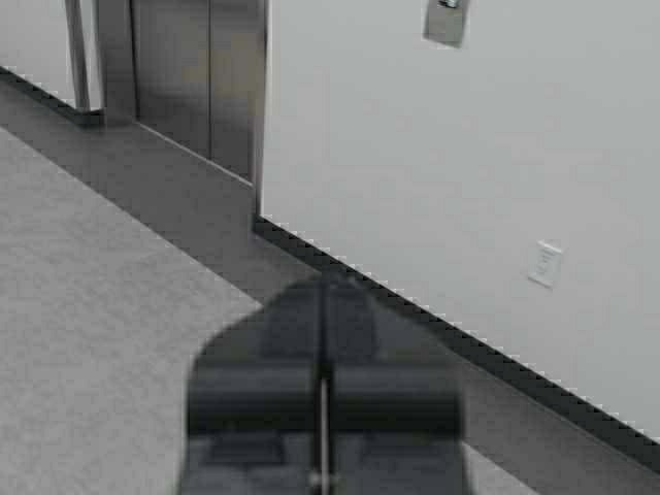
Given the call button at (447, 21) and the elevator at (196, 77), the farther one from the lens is the elevator.
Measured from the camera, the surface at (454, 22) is 1.47 m away.
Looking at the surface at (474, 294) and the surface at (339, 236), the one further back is the surface at (339, 236).
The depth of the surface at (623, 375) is 1.51 m.
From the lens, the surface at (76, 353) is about 1.66 m away.
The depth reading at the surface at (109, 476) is 1.37 m.
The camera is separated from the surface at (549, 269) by 1.54 m.
